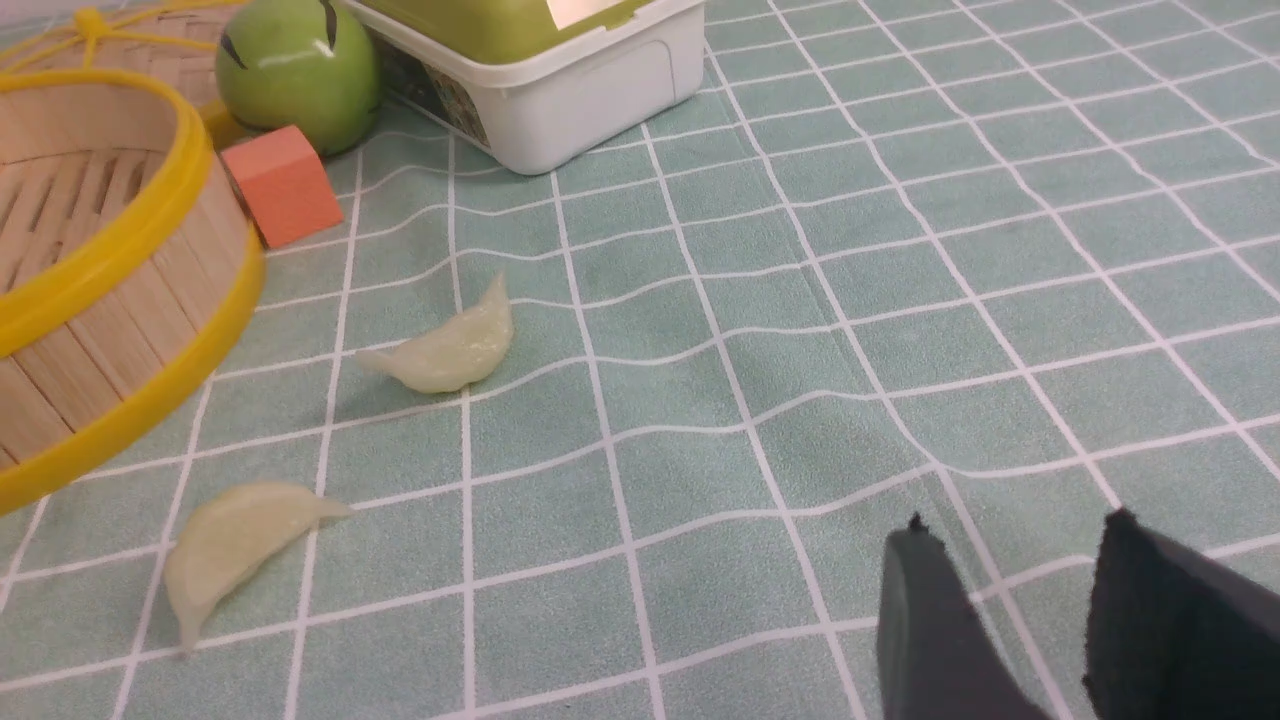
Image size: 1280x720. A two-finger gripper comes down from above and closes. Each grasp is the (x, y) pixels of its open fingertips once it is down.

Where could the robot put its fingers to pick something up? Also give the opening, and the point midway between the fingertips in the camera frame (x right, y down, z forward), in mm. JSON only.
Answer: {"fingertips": [[137, 614], [373, 500]], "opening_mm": 71, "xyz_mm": [-120, 54, 273]}

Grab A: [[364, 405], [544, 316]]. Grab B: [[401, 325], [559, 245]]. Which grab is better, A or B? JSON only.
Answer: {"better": "A", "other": "misses"}

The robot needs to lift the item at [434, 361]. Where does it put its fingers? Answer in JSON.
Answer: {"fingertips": [[361, 420], [549, 287]]}

